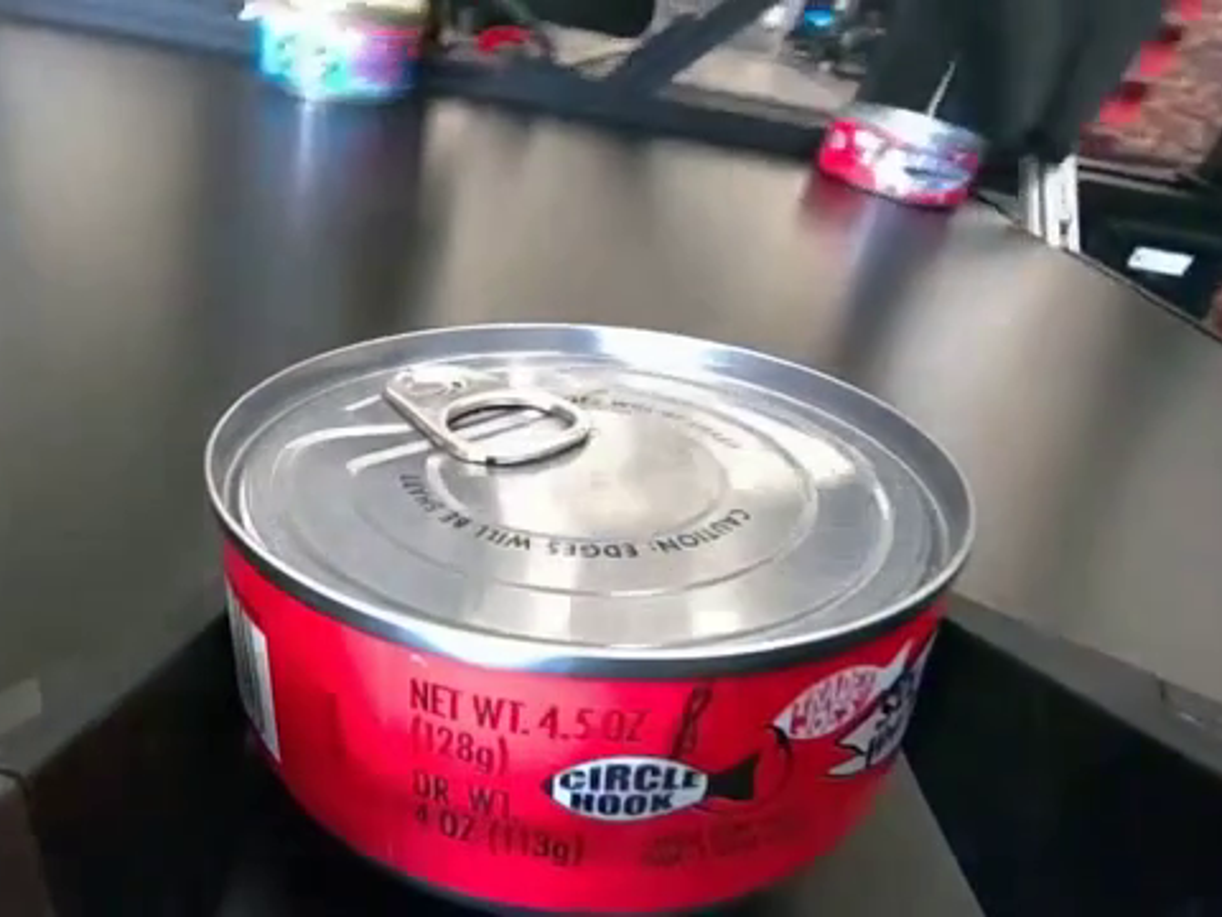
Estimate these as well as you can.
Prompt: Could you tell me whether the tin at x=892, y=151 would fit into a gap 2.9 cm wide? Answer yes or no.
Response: No.

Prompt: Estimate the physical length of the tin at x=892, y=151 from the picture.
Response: 8.1 cm.

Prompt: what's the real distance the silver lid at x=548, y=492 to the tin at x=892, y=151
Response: 43.8 cm.

